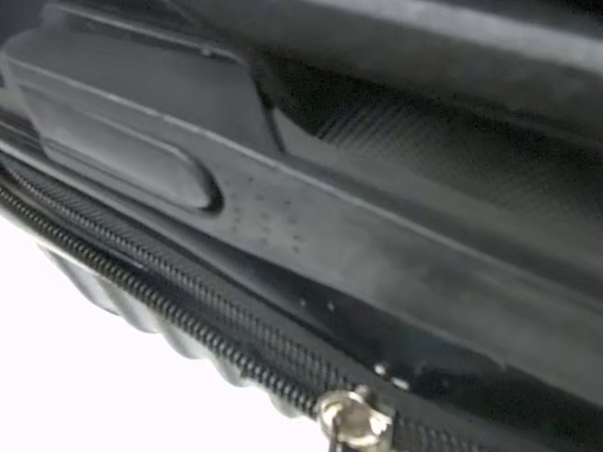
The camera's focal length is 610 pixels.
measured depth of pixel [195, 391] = 22.8 cm
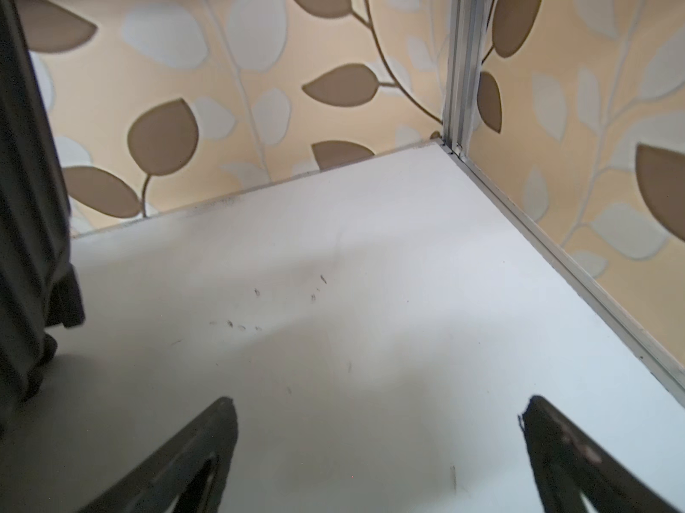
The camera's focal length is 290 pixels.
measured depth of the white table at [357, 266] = 32.0 cm
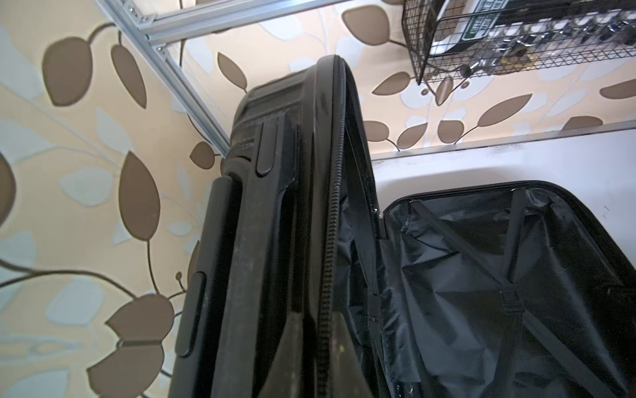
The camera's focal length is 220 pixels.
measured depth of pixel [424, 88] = 52.0 cm
